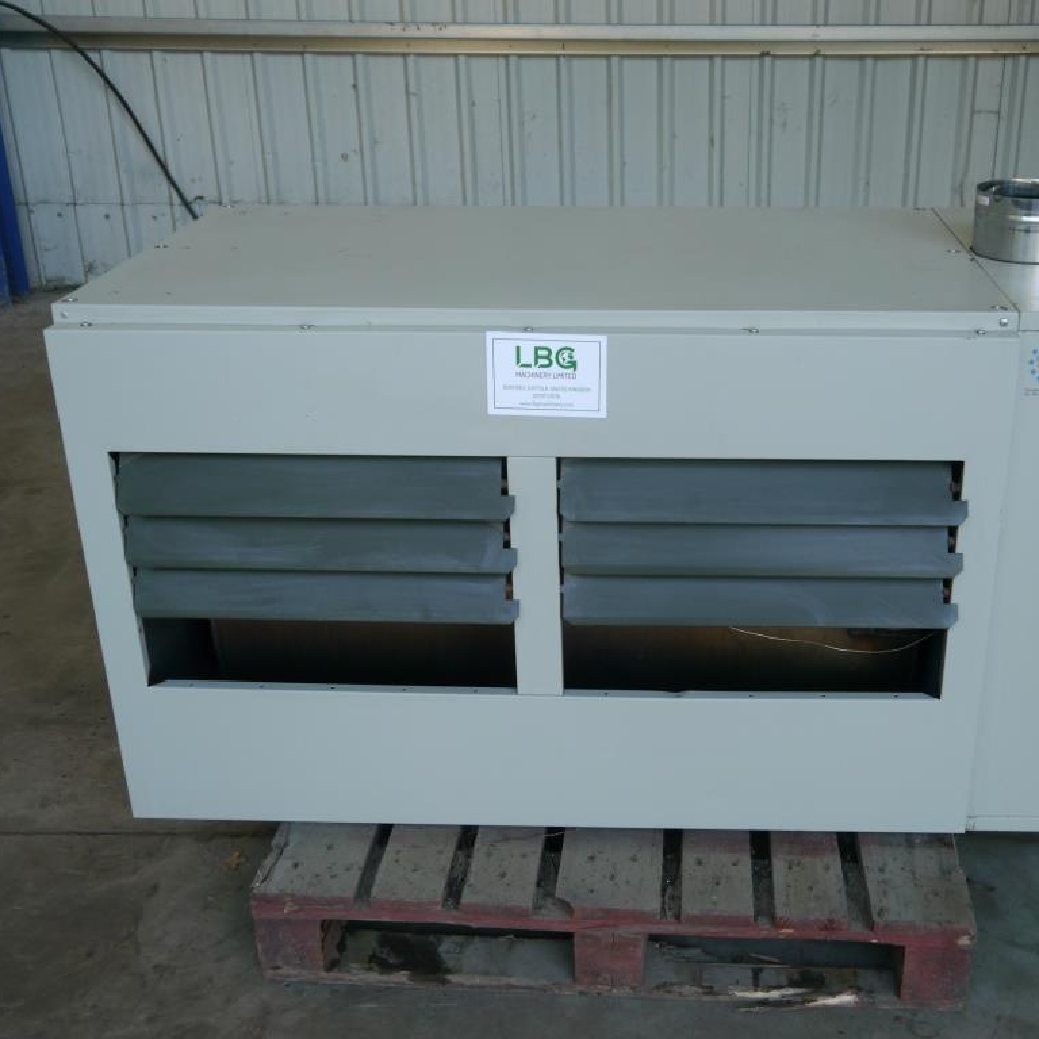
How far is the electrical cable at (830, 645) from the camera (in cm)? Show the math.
Opposite edges: (730, 632), (930, 638)
Real span ≈ 28.6 cm
Span in pixels = √((930 - 730)² + (638 - 632)²) = 200 px
Focal length ≈ 1360 px
Depth = focal length · real span / span in pixels = 1360 · 28.6 / 200 = 194.5 cm
